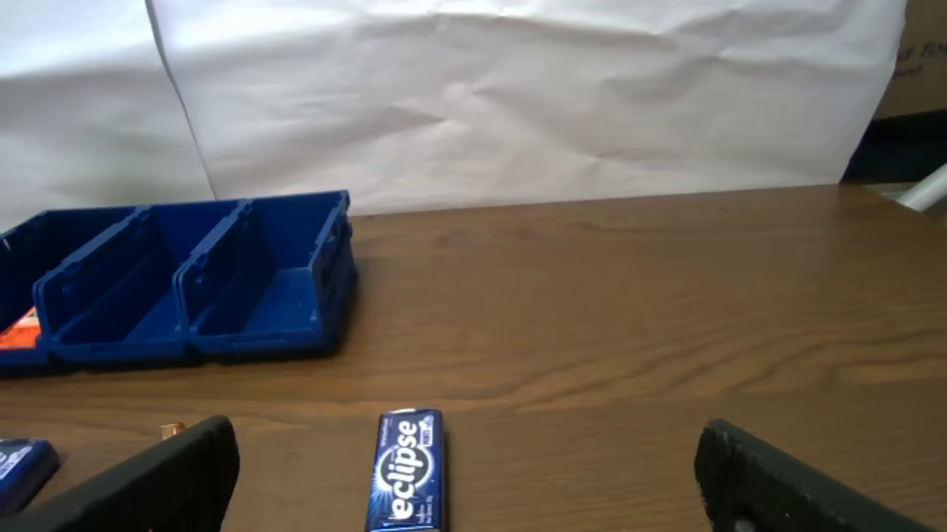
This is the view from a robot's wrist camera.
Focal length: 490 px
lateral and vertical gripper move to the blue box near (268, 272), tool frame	left by 207 millimeters, down by 156 millimeters
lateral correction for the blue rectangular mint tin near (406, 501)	left by 35 millimeters
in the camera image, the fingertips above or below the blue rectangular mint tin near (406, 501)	above
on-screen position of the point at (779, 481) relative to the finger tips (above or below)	below
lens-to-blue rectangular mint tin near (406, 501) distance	247 millimeters
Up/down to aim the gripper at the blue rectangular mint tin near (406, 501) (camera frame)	down
